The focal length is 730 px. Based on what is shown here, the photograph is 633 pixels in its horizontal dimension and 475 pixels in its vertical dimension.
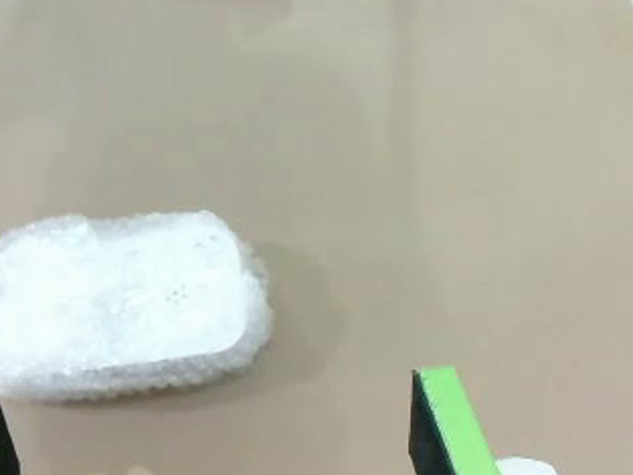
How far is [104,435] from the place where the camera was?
0.398m

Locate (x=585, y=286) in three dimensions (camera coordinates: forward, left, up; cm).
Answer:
(43.9, -16.8, -3.1)

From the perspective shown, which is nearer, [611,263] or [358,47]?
[611,263]

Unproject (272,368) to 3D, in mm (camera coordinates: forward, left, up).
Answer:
(416, 24, -75)

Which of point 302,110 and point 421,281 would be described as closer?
point 421,281

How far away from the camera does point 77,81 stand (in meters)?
0.492

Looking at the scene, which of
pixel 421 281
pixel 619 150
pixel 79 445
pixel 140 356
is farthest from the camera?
pixel 619 150

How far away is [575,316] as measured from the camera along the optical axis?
431 millimetres

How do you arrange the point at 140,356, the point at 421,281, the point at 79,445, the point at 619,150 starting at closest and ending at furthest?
the point at 140,356 < the point at 79,445 < the point at 421,281 < the point at 619,150

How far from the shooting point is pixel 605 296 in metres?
0.436

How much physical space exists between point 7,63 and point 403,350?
0.347m

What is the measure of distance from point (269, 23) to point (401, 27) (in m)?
0.095

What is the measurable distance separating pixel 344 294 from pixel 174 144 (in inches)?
5.87

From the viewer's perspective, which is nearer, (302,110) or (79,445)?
(79,445)

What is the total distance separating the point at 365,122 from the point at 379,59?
2.08 inches

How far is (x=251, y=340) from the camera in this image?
0.378 metres

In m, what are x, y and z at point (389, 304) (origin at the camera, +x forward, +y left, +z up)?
(0.432, -0.043, -0.039)

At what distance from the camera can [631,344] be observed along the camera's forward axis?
42.4cm

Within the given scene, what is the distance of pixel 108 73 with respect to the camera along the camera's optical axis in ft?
1.621

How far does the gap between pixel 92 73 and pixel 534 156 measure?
0.311m

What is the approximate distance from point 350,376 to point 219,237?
0.111 m

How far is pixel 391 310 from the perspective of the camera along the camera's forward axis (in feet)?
1.414

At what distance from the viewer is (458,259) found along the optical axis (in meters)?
0.444
